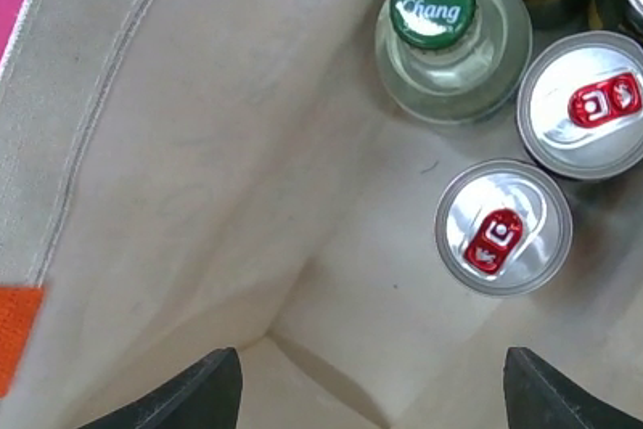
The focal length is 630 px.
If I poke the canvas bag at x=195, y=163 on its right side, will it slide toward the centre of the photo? No.
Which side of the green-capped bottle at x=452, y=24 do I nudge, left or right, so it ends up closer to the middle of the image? Right.
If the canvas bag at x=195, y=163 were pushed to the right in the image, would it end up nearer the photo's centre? Yes.
